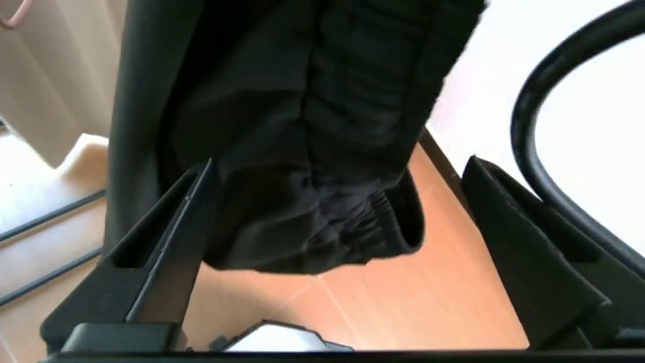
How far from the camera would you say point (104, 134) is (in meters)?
1.066

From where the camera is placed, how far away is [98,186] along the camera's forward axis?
1.077 m

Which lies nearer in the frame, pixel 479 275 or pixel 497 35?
pixel 497 35

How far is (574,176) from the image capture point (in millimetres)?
1155

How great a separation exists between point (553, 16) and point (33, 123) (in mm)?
1532

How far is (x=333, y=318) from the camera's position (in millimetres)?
1213

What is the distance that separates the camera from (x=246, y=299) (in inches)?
44.49

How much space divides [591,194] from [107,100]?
155.7cm

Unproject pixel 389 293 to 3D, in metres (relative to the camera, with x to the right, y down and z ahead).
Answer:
(0.283, 0.455, 1.333)

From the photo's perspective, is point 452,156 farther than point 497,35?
Yes

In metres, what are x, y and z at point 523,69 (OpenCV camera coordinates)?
(0.729, -0.403, 1.168)

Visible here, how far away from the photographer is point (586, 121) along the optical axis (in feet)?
3.501

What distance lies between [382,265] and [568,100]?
890 millimetres

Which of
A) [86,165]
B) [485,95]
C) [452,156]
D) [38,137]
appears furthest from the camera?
[452,156]

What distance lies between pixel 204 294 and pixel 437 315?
945 millimetres

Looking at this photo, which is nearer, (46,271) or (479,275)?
(46,271)

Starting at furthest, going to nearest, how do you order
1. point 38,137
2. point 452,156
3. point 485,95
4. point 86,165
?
point 452,156, point 485,95, point 86,165, point 38,137

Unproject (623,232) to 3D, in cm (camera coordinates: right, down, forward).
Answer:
(101.3, 16.9, 108.9)

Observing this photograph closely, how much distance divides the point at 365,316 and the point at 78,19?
4.034 ft

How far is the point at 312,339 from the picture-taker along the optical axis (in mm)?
923

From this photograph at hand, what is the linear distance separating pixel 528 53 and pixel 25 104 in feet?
4.885

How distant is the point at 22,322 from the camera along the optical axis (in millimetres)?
895

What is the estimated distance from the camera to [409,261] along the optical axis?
142.4 centimetres
